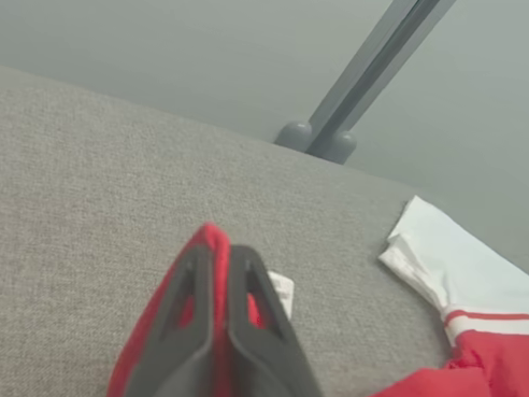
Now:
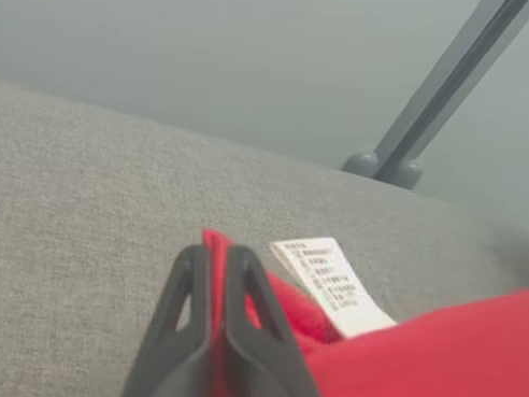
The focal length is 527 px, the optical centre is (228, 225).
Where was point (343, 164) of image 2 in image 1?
[277, 133]
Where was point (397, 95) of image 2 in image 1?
[330, 63]
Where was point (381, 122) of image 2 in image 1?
[314, 90]
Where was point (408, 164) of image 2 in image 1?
[342, 134]
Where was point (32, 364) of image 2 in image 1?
out of view
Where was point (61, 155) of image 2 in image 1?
out of view
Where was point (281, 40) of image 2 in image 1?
[210, 1]
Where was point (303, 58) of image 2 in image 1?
[234, 21]
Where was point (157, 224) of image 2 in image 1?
[28, 192]
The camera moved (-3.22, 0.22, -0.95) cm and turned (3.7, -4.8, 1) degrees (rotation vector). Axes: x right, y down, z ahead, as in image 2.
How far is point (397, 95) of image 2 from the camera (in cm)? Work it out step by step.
Same point in image 1: (330, 63)
Lens distortion: small
With the camera's turn undone = (330, 63) rotated by (-3.7, 4.8, -1) degrees = (372, 95)
Parallax in x = 372 - 397 = -25 px
Pixels from centre = 372 - 228 = 144 px
Depth = (focal length * move right - pixels from centre * move ahead) / parallax = (527 * (-3.22) - 144 * (-0.95)) / (-25) = (-1696.94 - (-136.8)) / (-25) = -1560.14 / (-25) = 62.4 cm
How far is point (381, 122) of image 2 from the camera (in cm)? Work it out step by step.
Same point in image 1: (314, 90)
Lens distortion: small
With the camera's turn undone = (314, 90) rotated by (-3.7, 4.8, -1) degrees = (356, 122)
Parallax in x = 356 - 381 = -25 px
Pixels from centre = 356 - 228 = 128 px
Depth = (focal length * move right - pixels from centre * move ahead) / parallax = (527 * (-3.22) - 128 * (-0.95)) / (-25) = (-1696.94 - (-121.6)) / (-25) = -1575.34 / (-25) = 63.0 cm
